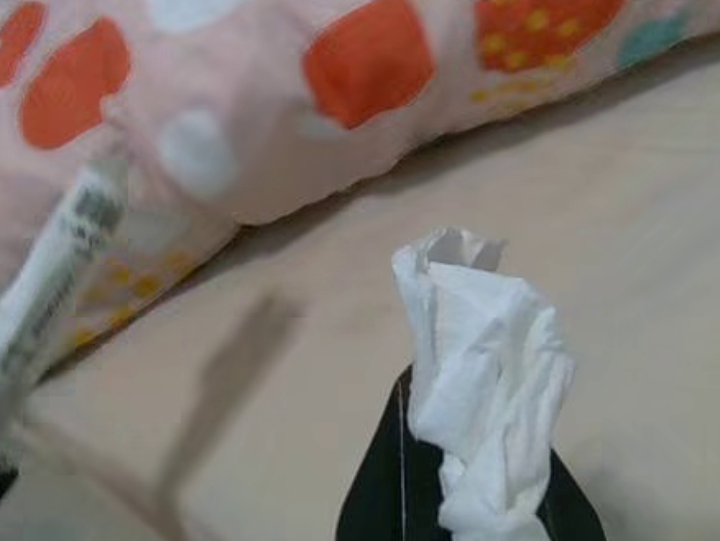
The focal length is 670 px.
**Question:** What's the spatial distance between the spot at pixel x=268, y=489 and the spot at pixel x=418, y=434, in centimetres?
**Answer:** 20 cm

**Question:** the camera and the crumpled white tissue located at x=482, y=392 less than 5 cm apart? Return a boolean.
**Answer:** False

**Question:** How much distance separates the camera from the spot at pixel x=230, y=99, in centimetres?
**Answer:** 29 cm

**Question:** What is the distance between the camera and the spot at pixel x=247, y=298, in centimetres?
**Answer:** 34 cm

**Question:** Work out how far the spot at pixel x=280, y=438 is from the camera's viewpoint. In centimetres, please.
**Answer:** 28 cm

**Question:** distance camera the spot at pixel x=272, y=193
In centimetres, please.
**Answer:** 33 cm

